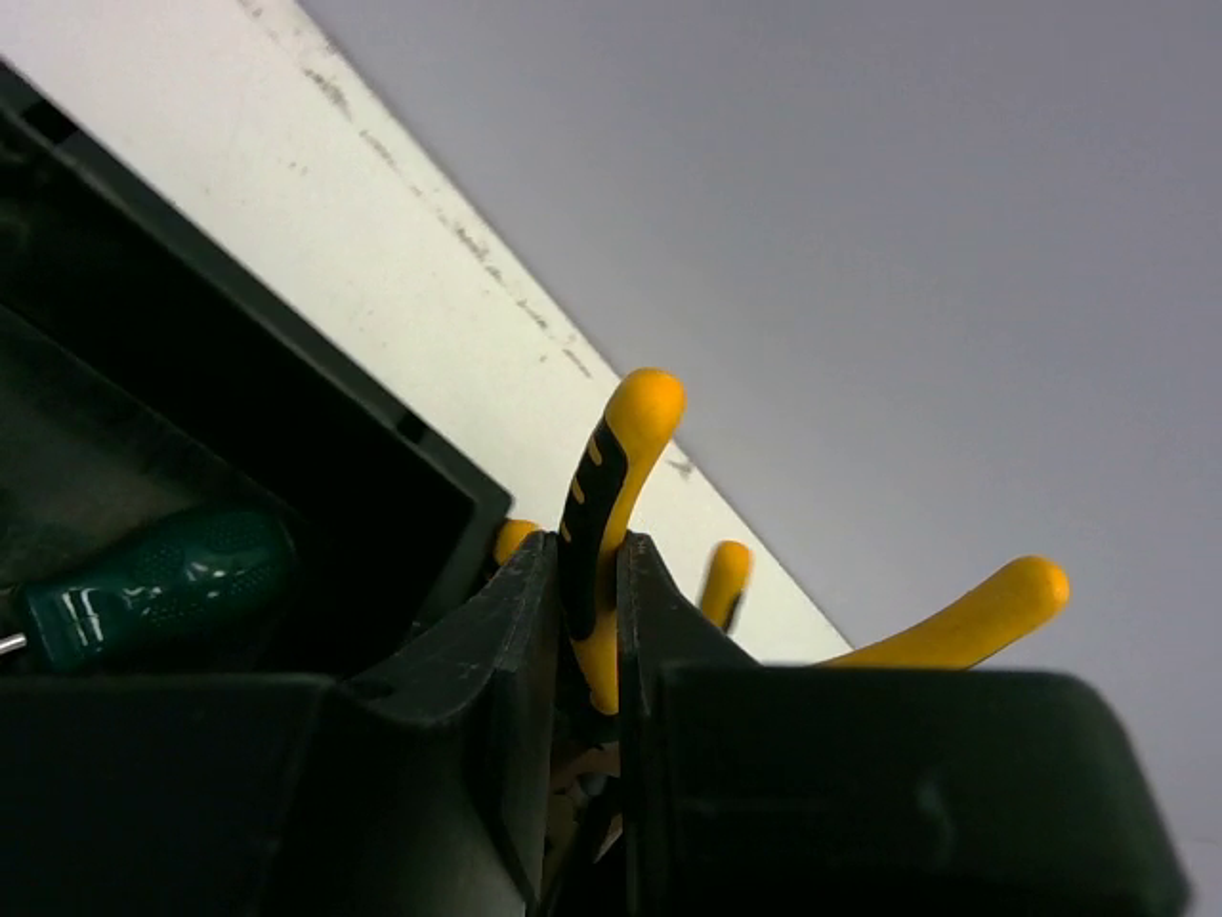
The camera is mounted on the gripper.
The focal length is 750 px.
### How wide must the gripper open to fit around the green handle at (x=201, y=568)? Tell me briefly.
Just about 1.1 inches.

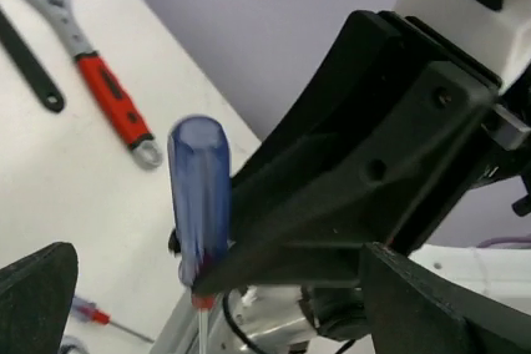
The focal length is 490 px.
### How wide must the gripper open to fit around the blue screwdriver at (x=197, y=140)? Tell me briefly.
Just about 0.8 inches.

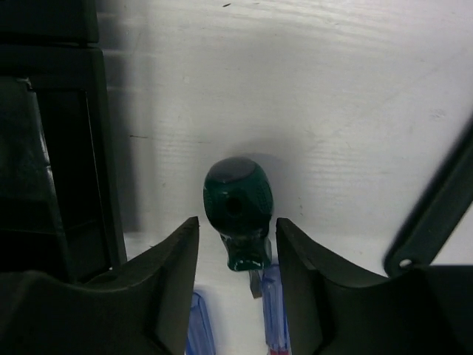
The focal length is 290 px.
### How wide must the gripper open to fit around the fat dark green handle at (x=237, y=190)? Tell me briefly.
Just about 1.2 inches.

